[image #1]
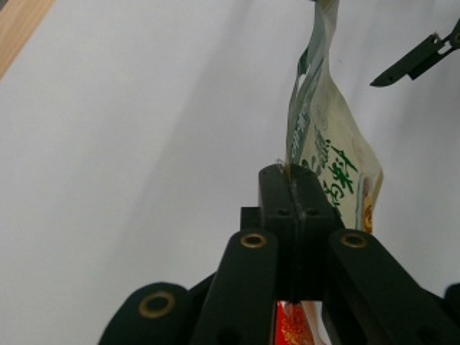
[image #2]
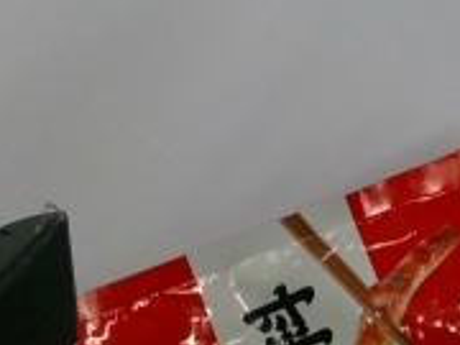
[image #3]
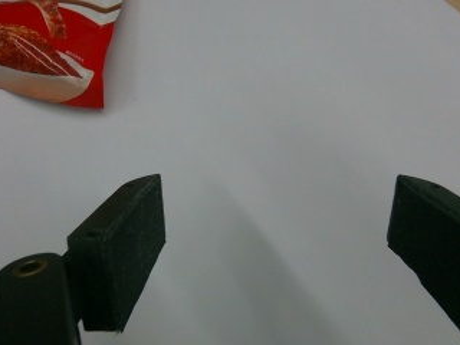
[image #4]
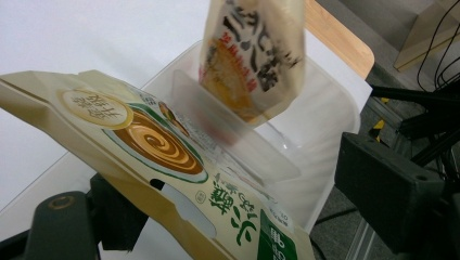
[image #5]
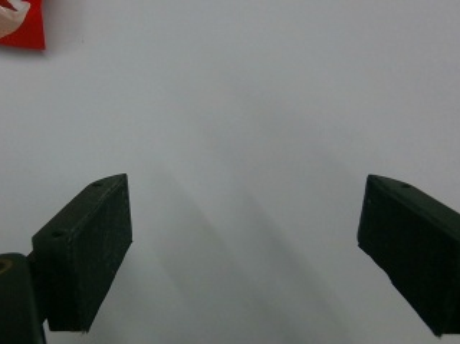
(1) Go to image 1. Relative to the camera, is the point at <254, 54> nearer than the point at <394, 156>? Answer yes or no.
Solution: No
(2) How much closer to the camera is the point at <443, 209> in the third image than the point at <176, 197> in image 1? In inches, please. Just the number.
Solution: 8.2
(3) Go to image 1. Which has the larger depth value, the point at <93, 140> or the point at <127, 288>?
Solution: point at <93, 140>
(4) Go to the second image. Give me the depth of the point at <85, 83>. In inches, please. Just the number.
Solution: 9.2
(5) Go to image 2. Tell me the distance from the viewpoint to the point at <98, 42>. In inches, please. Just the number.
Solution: 9.4
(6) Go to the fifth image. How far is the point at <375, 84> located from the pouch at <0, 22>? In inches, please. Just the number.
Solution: 7.8
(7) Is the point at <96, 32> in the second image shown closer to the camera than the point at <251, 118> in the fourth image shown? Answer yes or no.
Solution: No
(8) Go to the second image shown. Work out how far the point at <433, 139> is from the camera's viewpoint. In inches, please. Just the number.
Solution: 7.9
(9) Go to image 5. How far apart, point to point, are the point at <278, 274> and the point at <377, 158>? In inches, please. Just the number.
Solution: 3.4
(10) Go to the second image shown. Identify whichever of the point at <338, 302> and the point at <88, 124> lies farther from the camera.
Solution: point at <88, 124>
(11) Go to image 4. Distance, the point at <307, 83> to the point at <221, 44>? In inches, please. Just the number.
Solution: 3.1
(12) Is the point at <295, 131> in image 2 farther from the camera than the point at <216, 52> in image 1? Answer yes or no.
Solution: No
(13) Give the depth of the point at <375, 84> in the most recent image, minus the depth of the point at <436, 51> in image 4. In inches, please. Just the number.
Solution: -37.8
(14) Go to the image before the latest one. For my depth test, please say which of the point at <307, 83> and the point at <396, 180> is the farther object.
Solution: point at <307, 83>
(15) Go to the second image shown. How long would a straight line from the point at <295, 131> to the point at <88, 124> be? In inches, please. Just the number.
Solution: 3.3
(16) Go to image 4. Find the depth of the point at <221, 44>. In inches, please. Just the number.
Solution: 6.6
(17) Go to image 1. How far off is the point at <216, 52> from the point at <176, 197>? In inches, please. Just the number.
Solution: 6.1
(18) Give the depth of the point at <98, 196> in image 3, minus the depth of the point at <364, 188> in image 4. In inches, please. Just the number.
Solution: 2.9
